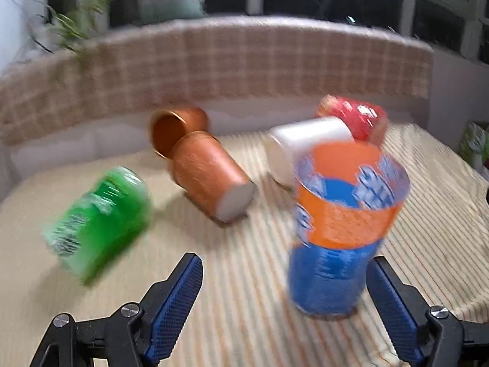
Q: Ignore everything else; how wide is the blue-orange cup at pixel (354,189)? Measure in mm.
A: 50 mm or so.
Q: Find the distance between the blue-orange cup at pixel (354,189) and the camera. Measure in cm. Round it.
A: 16 cm from the camera.
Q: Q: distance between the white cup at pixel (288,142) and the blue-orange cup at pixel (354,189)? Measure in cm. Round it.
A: That's roughly 14 cm.
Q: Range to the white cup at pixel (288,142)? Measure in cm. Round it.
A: It's about 28 cm away.
